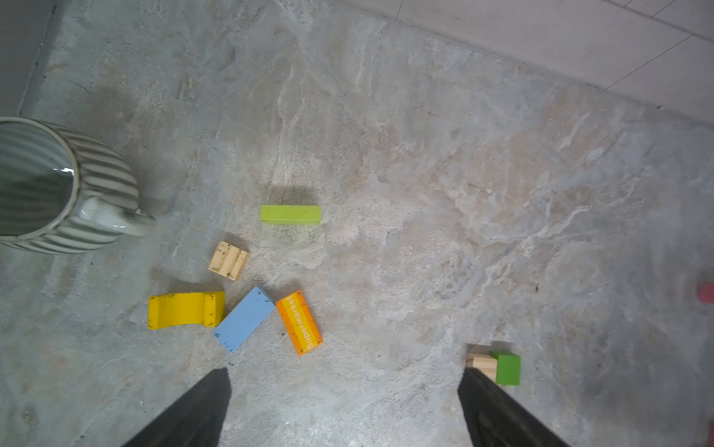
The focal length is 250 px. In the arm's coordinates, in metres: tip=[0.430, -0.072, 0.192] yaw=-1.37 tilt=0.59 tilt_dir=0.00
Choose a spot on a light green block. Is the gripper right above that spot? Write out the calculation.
Light green block: at (281, 215)
Spot straight below the gripper: (320, 307)
Gap right in the picture ≈ -0.041 m
Gap up in the picture ≈ 0.090 m
Picture right, in the arm's axes = (cos(yaw), sin(yaw)) = (cos(-1.37), sin(-1.37)) = (0.199, -0.980)
Picture up, in the arm's axes = (-sin(yaw), cos(yaw)) = (0.980, 0.199)
Move = gap right × picture right + gap up × picture up = -0.041 × (0.199, -0.980) + 0.090 × (0.980, 0.199) = (0.080, 0.058) m
Target = tip + move = (0.430, -0.072) + (0.080, 0.058) = (0.510, -0.014) m
Distance to move = √(0.080² + 0.058²) = 0.099 m
Lined up (within 0.02 m)? 0.099 ≥ 0.02, so no
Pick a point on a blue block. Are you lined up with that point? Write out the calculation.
Blue block: at (251, 311)
Spot straight below the gripper: (320, 307)
Gap right in the picture ≈ -0.070 m
Gap up in the picture ≈ 0.000 m
Picture right, in the arm's axes = (cos(yaw), sin(yaw)) = (cos(-1.37), sin(-1.37)) = (0.199, -0.980)
Picture up, in the arm's axes = (-sin(yaw), cos(yaw)) = (0.980, 0.199)
Move = gap right × picture right + gap up × picture up = -0.070 × (0.199, -0.980) + 0.000 × (0.980, 0.199) = (-0.014, 0.069) m
Target = tip + move = (0.430, -0.072) + (-0.014, 0.069) = (0.416, -0.003) m
Distance to move = √((-0.014)² + 0.069²) = 0.070 m
Lined up (within 0.02 m)? 0.070 ≥ 0.02, so no
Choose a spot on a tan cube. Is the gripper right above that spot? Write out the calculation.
Tan cube: at (229, 258)
Spot straight below the gripper: (320, 307)
Gap right in the picture ≈ -0.094 m
Gap up in the picture ≈ 0.050 m
Picture right, in the arm's axes = (cos(yaw), sin(yaw)) = (cos(-1.37), sin(-1.37)) = (0.199, -0.980)
Picture up, in the arm's axes = (-sin(yaw), cos(yaw)) = (0.980, 0.199)
Move = gap right × picture right + gap up × picture up = -0.094 × (0.199, -0.980) + 0.050 × (0.980, 0.199) = (0.030, 0.102) m
Target = tip + move = (0.430, -0.072) + (0.030, 0.102) = (0.460, 0.030) m
Distance to move = √(0.030² + 0.102²) = 0.106 m
Lined up (within 0.02 m)? 0.106 ≥ 0.02, so no
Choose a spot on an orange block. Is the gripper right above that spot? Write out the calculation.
Orange block: at (301, 326)
Spot straight below the gripper: (320, 307)
Gap right in the picture ≈ -0.020 m
Gap up in the picture ≈ -0.016 m
Picture right, in the arm's axes = (cos(yaw), sin(yaw)) = (cos(-1.37), sin(-1.37)) = (0.199, -0.980)
Picture up, in the arm's axes = (-sin(yaw), cos(yaw)) = (0.980, 0.199)
Move = gap right × picture right + gap up × picture up = -0.020 × (0.199, -0.980) + (-0.016) × (0.980, 0.199) = (-0.020, 0.016) m
Target = tip + move = (0.430, -0.072) + (-0.020, 0.016) = (0.410, -0.056) m
Distance to move = √((-0.020)² + 0.016²) = 0.026 m
Lined up (within 0.02 m)? 0.026 ≥ 0.02, so no
